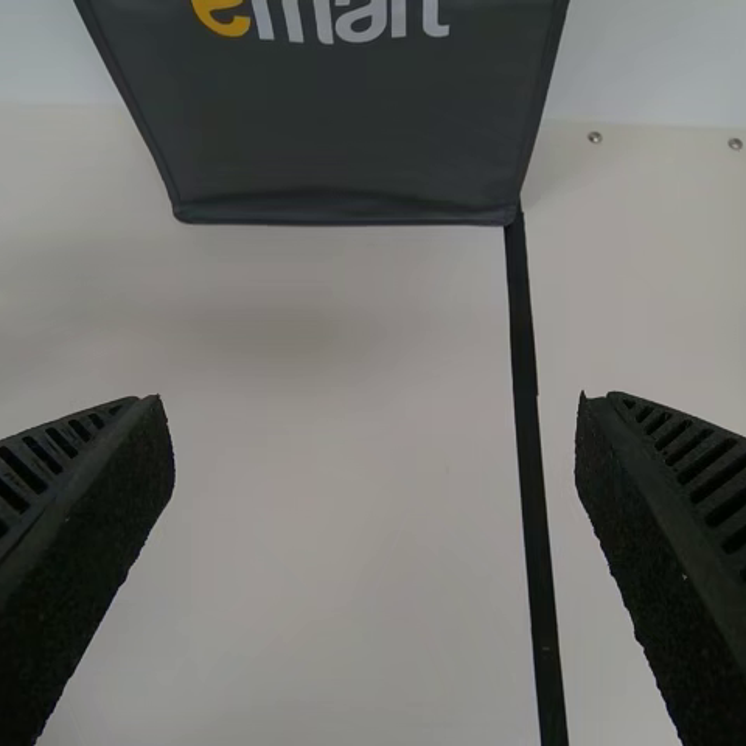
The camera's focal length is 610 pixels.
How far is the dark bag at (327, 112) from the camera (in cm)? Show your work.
True span ≈ 29.0 cm
Opposite edges: (131, 112), (540, 112)
Span in the image = 540 - 131 = 409 px
Depth = focal length × true span / span in the image = 610 × 29.0 / 409 = 43.3 cm
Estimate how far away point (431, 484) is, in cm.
43.9
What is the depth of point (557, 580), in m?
0.414
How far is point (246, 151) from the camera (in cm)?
45.3
